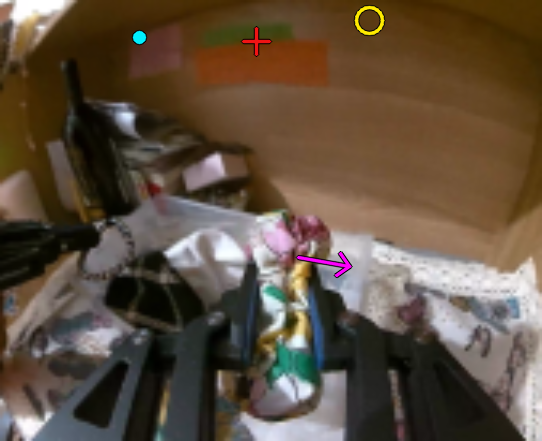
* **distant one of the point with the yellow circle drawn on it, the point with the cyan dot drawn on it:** the point with the cyan dot drawn on it
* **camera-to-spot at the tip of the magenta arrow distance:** 274 mm
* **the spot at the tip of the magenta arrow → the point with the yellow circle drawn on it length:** 306 mm
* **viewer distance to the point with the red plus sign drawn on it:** 270 mm
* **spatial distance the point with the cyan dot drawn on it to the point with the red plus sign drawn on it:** 259 mm
